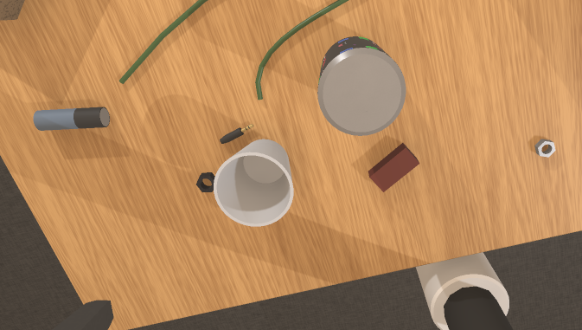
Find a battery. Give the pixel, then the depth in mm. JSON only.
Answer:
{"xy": [71, 119], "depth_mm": 469}

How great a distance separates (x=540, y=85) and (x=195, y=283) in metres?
0.44

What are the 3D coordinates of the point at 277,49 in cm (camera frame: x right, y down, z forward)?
(-1.3, -11.3, 44.9)

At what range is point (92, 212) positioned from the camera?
52.8cm

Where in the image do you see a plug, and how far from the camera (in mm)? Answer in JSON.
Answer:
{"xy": [234, 134], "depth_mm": 473}

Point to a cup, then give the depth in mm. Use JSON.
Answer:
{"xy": [255, 184], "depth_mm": 487}

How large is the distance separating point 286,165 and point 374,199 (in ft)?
0.41

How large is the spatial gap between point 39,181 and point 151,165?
0.434ft

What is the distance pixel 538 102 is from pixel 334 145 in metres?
0.21

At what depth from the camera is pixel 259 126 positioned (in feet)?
1.56

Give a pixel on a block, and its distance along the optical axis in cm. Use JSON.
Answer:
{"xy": [393, 167], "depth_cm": 46.0}

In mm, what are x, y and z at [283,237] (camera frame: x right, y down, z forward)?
(-9, 84, 519)

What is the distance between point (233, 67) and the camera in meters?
0.46

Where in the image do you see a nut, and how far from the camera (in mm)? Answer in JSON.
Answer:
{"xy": [201, 184], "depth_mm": 497}

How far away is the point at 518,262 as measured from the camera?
153.4 centimetres

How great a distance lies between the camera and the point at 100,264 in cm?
55.1

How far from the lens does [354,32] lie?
43.7cm

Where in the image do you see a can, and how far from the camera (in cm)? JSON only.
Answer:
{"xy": [360, 87], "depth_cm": 33.3}

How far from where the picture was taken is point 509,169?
0.47 metres

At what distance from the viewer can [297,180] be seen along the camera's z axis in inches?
19.42
